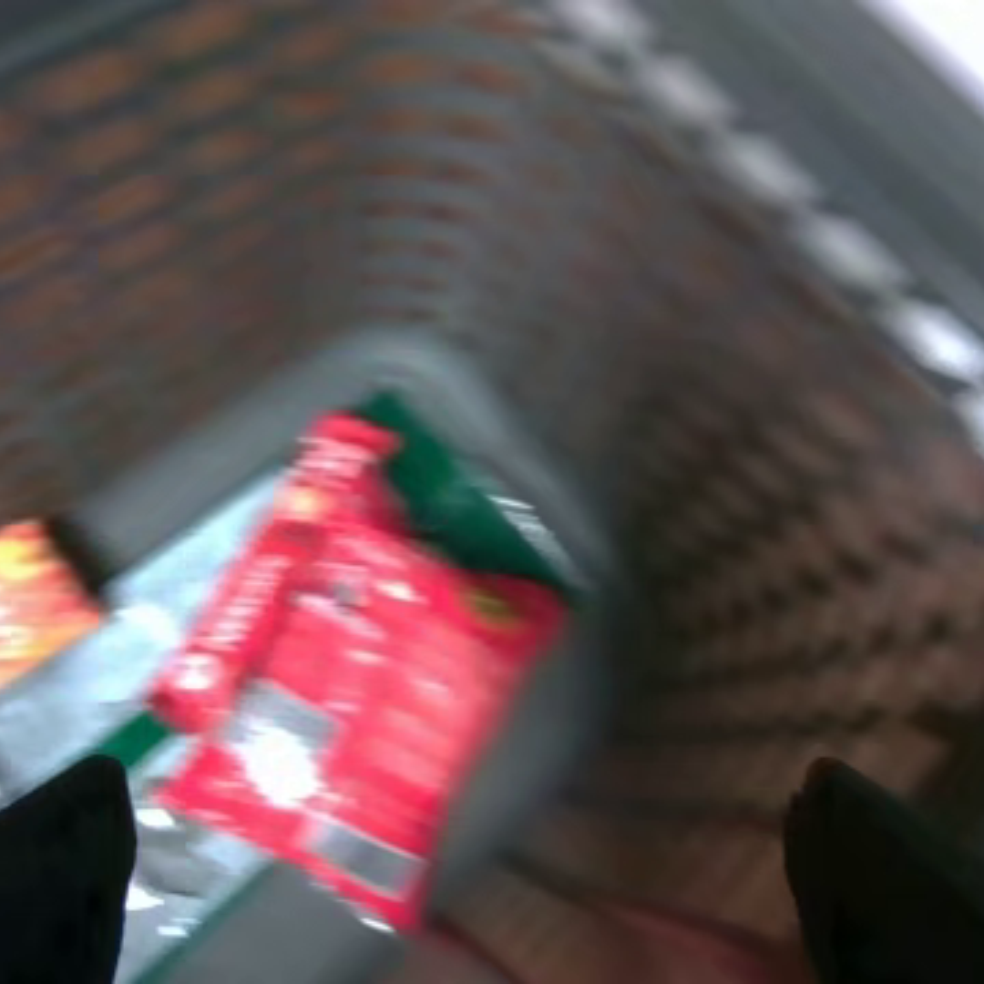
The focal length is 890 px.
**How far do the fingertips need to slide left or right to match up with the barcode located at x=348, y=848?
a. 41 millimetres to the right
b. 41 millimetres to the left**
b. 41 millimetres to the left

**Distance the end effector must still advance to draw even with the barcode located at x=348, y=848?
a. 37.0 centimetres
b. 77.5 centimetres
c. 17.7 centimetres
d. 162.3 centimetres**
c. 17.7 centimetres

